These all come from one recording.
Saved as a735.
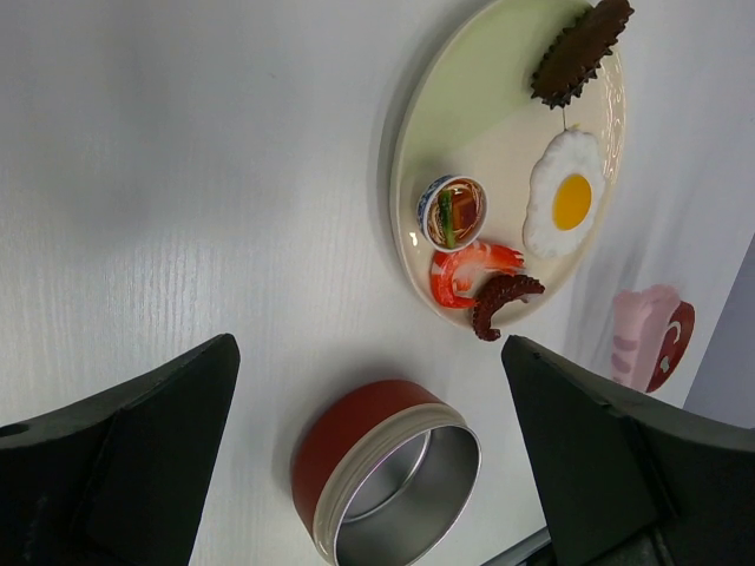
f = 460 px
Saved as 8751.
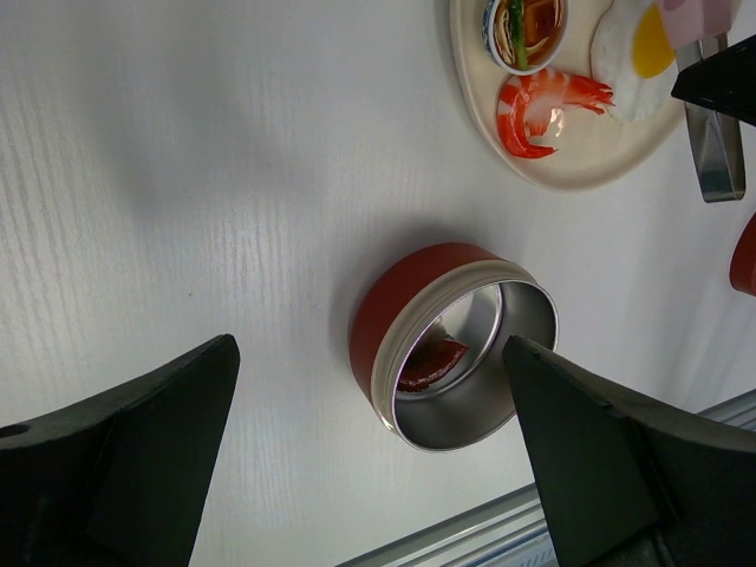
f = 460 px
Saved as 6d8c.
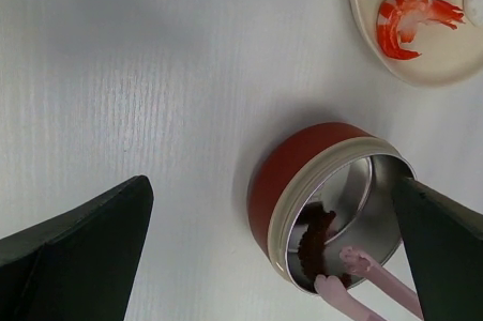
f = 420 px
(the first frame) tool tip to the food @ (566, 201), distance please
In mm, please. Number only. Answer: 228
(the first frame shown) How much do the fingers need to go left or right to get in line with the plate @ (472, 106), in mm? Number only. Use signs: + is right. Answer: +52
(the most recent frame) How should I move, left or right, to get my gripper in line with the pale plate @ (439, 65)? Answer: right
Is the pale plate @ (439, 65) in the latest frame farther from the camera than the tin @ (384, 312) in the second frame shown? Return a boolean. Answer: True
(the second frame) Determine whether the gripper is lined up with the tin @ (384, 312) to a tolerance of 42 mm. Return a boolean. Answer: False
